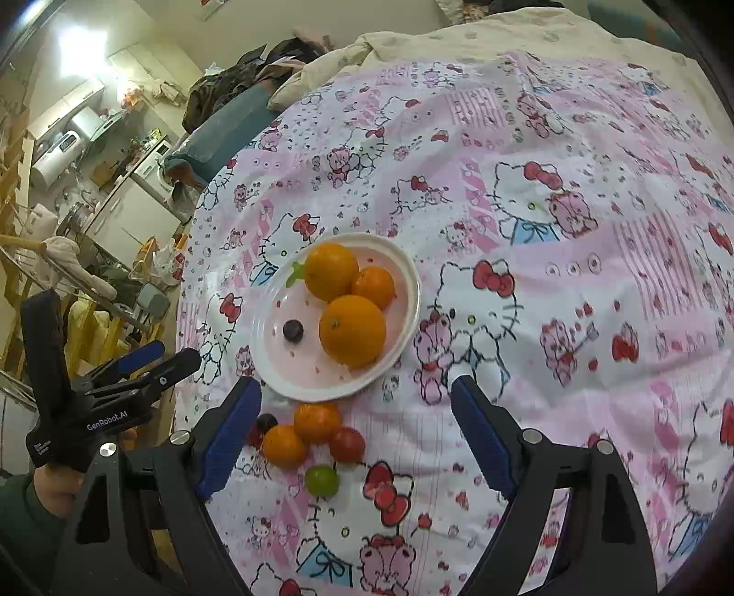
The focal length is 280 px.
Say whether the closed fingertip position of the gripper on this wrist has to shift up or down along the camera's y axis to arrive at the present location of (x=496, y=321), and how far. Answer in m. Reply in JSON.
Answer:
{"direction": "up", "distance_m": 0.023}

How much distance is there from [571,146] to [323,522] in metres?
0.501

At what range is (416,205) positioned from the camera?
1.081ft

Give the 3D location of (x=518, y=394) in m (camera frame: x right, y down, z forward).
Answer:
(0.126, 0.069, 0.185)

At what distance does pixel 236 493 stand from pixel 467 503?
0.229 m

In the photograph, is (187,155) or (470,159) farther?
(187,155)

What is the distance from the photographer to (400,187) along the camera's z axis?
33.4 centimetres

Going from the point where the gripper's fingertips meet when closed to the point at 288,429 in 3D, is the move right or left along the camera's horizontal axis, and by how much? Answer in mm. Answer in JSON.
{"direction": "left", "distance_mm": 64}

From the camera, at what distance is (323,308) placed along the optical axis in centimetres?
32.4

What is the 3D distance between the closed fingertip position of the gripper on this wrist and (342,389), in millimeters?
112

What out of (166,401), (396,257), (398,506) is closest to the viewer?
(398,506)

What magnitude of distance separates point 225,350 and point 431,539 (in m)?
0.316

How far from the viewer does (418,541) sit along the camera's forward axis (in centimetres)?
15.1

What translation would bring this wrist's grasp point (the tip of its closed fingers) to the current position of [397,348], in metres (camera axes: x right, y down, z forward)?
(0.035, 0.000, 0.106)

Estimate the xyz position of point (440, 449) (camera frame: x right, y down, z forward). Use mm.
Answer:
(66, 112, 192)

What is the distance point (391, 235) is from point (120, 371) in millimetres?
330

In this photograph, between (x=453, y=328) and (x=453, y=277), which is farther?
(x=453, y=277)

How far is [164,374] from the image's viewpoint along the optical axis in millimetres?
158

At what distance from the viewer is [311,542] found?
18.2 cm

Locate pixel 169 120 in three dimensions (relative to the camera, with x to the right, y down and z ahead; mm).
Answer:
(-1898, -1883, 1959)

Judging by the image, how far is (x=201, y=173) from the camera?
0.460 m

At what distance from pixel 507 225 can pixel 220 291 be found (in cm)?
38.9

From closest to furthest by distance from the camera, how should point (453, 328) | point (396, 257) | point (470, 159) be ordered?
point (453, 328), point (396, 257), point (470, 159)

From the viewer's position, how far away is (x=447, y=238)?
0.284m

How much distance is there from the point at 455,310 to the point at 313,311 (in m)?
0.164

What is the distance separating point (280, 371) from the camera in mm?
288

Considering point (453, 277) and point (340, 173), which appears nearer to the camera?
point (453, 277)
